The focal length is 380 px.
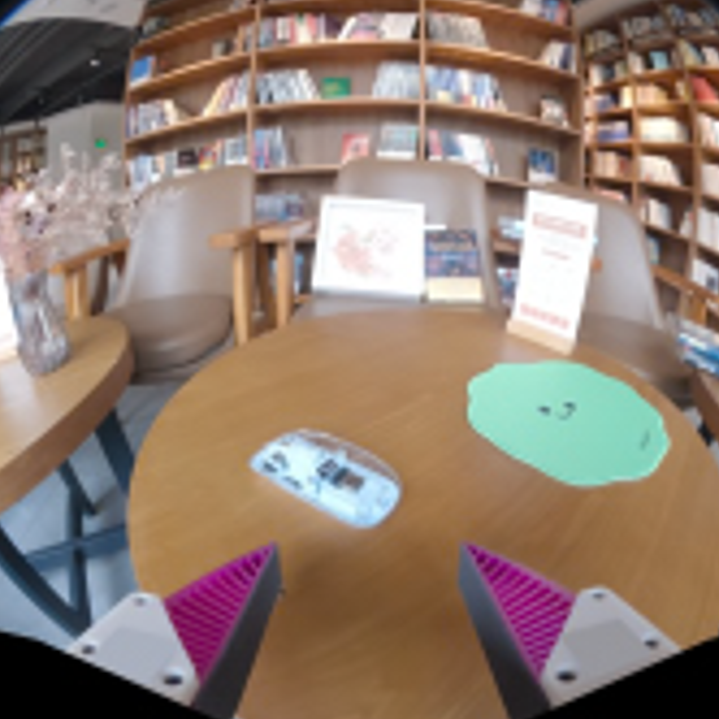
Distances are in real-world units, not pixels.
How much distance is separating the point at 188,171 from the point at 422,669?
2.374 m

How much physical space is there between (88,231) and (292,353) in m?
0.335

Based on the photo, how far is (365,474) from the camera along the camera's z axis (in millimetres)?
256

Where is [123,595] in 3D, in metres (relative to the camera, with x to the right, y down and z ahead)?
(-0.535, 0.496, 0.587)

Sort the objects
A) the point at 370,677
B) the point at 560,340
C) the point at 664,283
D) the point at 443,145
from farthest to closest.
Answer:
the point at 664,283 → the point at 443,145 → the point at 560,340 → the point at 370,677

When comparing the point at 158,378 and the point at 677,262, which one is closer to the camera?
the point at 158,378

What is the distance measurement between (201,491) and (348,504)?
0.370 ft

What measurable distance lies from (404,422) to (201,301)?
86.2 cm

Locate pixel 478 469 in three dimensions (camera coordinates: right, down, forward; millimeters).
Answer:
(94, 85, 279)

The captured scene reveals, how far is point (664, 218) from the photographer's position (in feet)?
6.565

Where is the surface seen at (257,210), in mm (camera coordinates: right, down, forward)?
(-554, -829, 1914)

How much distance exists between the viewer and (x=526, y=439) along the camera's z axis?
0.312 m

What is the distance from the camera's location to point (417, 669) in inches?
5.56

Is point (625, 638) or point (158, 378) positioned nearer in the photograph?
point (625, 638)

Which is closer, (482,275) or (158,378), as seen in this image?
(158,378)

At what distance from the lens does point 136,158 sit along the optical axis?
172.5cm

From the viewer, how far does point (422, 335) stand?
0.523 meters

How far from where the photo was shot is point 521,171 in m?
1.903

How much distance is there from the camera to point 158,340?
0.766m

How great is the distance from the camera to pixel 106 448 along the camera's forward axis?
0.551 m

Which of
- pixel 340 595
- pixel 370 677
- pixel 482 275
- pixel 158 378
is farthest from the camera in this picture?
pixel 482 275

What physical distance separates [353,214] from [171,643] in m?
1.074

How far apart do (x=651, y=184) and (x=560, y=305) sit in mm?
2794
